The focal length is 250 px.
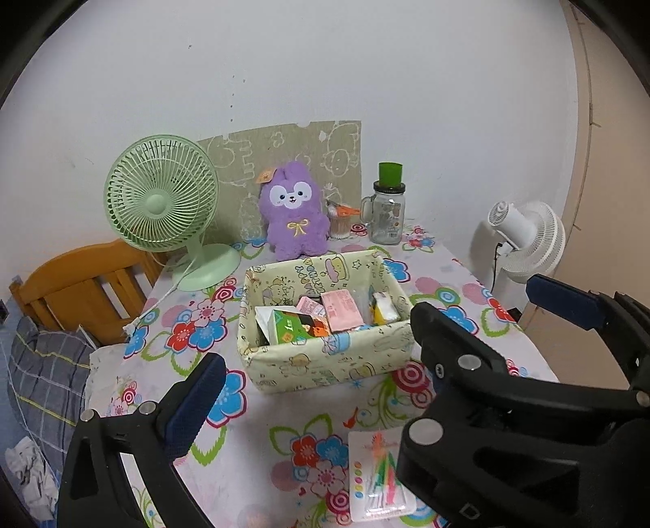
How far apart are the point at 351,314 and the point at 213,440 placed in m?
0.240

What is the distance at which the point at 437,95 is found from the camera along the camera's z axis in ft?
1.596

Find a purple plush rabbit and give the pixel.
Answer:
(295,210)

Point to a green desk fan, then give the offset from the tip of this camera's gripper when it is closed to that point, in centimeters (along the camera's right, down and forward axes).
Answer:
[163,202], offset (-26.3, -16.5, 19.1)

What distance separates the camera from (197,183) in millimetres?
342

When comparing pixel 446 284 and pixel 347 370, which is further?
pixel 446 284

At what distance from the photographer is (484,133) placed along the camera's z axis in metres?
0.565

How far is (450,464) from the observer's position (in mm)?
35

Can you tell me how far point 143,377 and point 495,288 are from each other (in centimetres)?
137.7

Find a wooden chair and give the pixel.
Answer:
(81, 280)

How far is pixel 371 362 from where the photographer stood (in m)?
0.282

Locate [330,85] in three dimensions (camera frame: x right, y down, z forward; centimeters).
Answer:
(0.8, -46.3, 44.6)

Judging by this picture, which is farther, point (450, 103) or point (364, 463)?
point (450, 103)

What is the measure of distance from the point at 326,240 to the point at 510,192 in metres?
0.754

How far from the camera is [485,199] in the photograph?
71.4cm

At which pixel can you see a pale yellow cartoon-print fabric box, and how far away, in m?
(325, 365), 0.263 m

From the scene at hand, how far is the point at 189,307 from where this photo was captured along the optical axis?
440 mm

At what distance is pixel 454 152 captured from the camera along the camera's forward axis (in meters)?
0.600

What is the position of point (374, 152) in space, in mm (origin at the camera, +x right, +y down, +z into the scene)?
(120, -337, 572)

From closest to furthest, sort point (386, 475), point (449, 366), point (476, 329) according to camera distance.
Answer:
point (449, 366) < point (386, 475) < point (476, 329)

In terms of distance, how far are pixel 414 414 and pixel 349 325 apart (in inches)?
5.53
